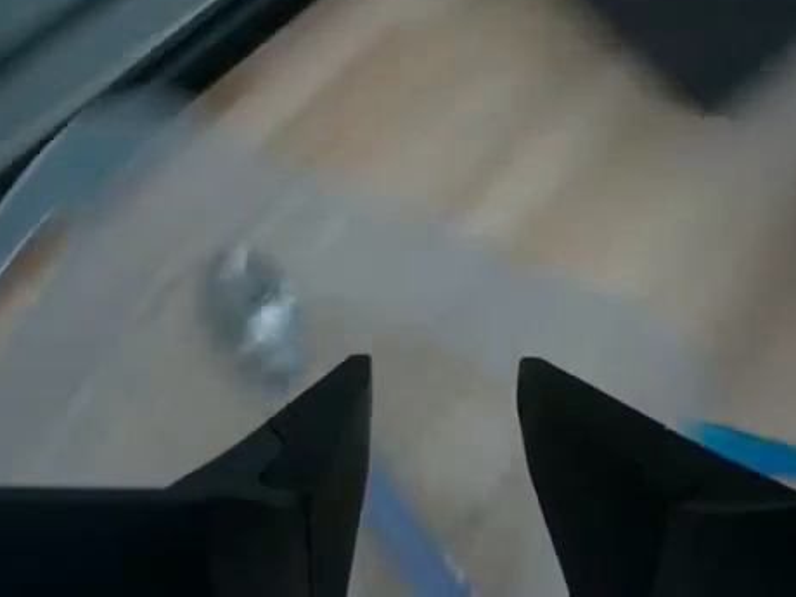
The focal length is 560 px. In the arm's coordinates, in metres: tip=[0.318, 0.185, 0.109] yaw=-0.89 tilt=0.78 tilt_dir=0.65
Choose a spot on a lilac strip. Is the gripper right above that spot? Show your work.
Lilac strip: at (409, 519)
Spot straight below the gripper: (424, 462)
Error right in the image ≈ -0.006 m
Error up in the image ≈ -0.020 m
Image right, in the arm's axes = (cos(yaw), sin(yaw)) = (cos(-0.89), sin(-0.89)) = (0.629, -0.777)
Image up, in the arm's axes = (-sin(yaw), cos(yaw)) = (0.777, 0.629)
Move = error right × image right + error up × image up = -0.006 × (0.629, -0.777) + (-0.020) × (0.777, 0.629) = (-0.019, -0.008) m
Goal = tip + move = (0.318, 0.185) + (-0.019, -0.008) = (0.299, 0.177) m
Length of the move = √((-0.019)² + (-0.008)²) = 0.021 m
Lined up (within 0.02 m)? 0.021 ≥ 0.02, so no
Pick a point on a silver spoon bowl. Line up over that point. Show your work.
Silver spoon bowl: at (253, 312)
Spot straight below the gripper: (424, 462)
Error right in the image ≈ -0.066 m
Error up in the image ≈ 0.055 m
Image right, in the arm's axes = (cos(yaw), sin(yaw)) = (cos(-0.89), sin(-0.89)) = (0.629, -0.777)
Image up, in the arm's axes = (-sin(yaw), cos(yaw)) = (0.777, 0.629)
Move = error right × image right + error up × image up = -0.066 × (0.629, -0.777) + 0.055 × (0.777, 0.629) = (0.001, 0.086) m
Goal = tip + move = (0.318, 0.185) + (0.001, 0.086) = (0.319, 0.271) m
Length of the move = √(0.001² + 0.086²) = 0.086 m
Lined up before moving (within 0.02 m)? 0.086 ≥ 0.02, so no
